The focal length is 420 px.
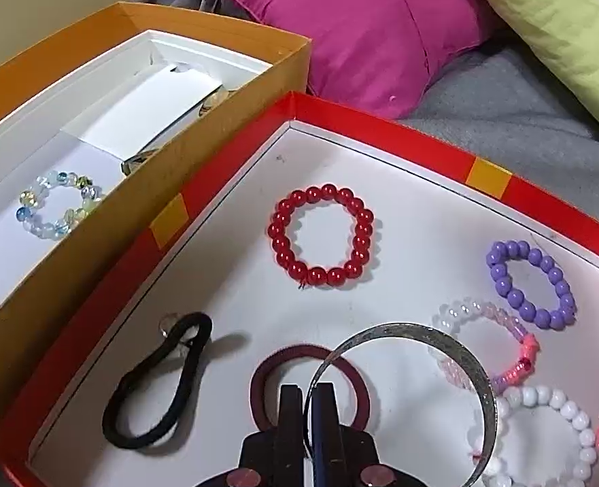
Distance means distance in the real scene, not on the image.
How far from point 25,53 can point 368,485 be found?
0.35 meters

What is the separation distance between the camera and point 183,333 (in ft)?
0.55

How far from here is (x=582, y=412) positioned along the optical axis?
0.16m

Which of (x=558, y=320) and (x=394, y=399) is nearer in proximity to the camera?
(x=394, y=399)

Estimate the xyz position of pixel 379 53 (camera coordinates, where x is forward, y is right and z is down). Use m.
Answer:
(0.301, 0.062, -0.150)

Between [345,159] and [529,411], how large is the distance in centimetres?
18.5

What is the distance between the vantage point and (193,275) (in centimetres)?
20.4

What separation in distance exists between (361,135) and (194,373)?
0.592ft

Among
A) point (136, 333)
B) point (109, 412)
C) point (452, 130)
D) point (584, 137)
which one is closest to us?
point (109, 412)

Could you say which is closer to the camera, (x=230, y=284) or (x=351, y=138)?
(x=230, y=284)

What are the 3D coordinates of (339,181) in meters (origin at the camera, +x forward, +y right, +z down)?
(0.253, 0.024, -0.038)

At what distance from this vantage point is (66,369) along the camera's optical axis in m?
0.16

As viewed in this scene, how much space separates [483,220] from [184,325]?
0.609 feet

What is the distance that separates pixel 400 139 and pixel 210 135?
4.66 inches

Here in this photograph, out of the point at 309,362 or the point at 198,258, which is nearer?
the point at 309,362

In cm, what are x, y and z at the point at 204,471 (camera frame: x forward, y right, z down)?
(14.6, -3.8, 9.0)

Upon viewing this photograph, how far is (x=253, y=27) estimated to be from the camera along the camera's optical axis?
0.918 ft

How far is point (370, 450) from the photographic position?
0.291 ft

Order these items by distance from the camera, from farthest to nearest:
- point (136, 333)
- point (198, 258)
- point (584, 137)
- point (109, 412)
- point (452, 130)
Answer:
point (584, 137), point (452, 130), point (198, 258), point (136, 333), point (109, 412)

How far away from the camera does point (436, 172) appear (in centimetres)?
25.6

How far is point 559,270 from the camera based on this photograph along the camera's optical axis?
21.3 cm

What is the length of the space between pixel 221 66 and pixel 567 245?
273 mm

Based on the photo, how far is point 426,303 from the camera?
0.656ft
